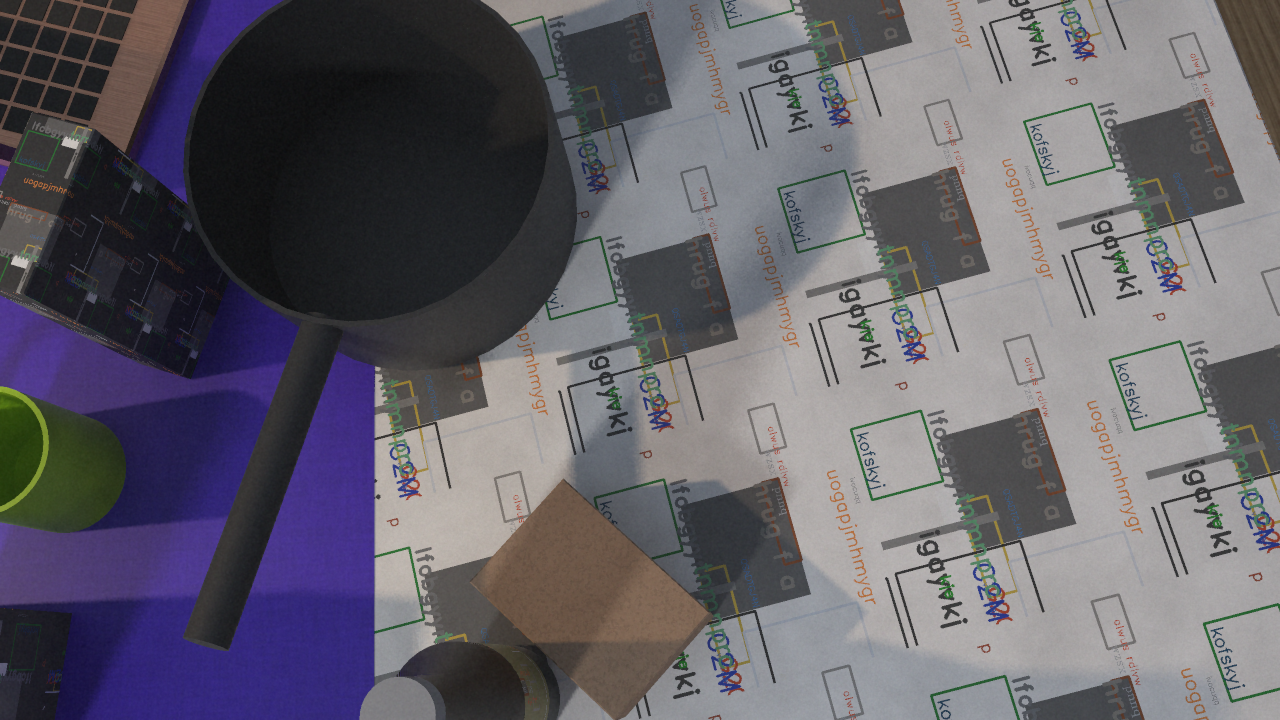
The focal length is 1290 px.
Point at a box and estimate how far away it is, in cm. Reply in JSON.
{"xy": [105, 248], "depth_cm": 65.4}
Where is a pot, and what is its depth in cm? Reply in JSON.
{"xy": [370, 212], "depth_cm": 79.1}
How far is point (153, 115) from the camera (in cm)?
82.3
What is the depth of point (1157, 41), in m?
0.779
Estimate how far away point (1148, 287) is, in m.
0.745
